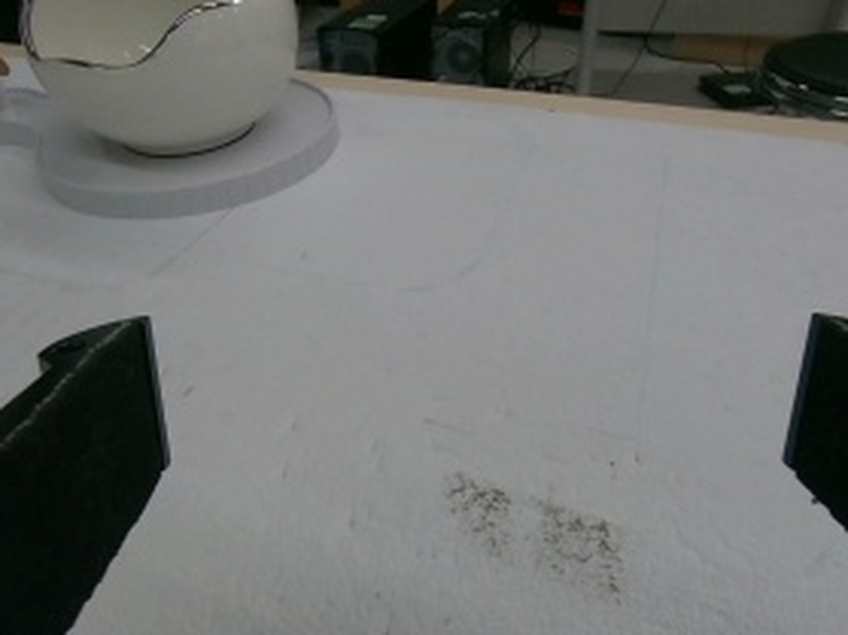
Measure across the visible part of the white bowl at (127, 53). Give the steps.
True span ≈ 12.4 cm
Endpoints: (28, 53), (293, 53)
Span in the image = 293 − 28 = 265 px
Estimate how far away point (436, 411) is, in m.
0.219
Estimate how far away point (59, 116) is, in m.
0.395
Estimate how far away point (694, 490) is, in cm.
19.1
